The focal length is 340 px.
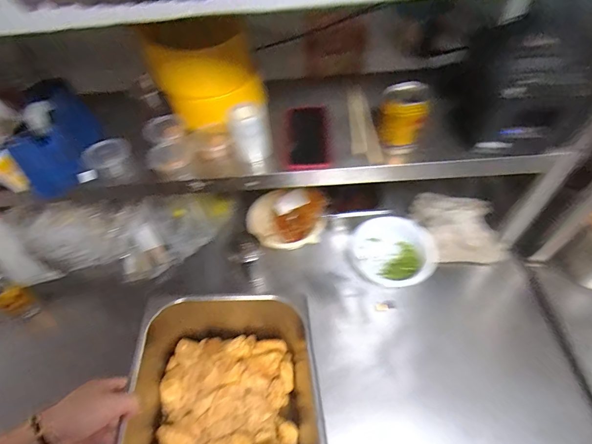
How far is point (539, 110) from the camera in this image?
1.710ft

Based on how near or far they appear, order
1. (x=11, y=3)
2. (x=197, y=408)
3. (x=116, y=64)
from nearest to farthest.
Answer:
(x=11, y=3), (x=116, y=64), (x=197, y=408)

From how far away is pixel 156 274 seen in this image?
0.78 metres

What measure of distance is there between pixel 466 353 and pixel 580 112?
45.6 centimetres

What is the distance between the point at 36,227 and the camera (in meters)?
0.77

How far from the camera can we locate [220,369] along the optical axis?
0.60 metres

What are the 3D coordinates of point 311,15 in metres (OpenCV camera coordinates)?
(0.033, -0.432, 0.711)

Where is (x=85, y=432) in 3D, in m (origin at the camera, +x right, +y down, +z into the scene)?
(-0.236, 0.237, 0.382)

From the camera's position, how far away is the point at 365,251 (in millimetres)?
778

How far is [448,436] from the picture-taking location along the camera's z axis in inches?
22.44

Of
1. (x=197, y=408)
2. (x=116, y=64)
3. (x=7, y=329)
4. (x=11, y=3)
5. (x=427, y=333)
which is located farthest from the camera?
(x=7, y=329)

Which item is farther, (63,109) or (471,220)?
(471,220)

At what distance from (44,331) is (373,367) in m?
0.74

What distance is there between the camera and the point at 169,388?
1.834 ft

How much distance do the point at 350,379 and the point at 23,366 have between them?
73.7 cm

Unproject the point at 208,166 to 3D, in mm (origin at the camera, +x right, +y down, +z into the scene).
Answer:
(-152, -97, 593)

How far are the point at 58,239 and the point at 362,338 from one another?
2.343 feet

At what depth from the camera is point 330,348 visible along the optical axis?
0.66m

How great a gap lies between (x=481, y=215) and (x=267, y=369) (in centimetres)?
58.7

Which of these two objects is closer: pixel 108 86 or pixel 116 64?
pixel 116 64

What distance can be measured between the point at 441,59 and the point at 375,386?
26.73 inches

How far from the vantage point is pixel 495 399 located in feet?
1.99

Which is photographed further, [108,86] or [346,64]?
[346,64]
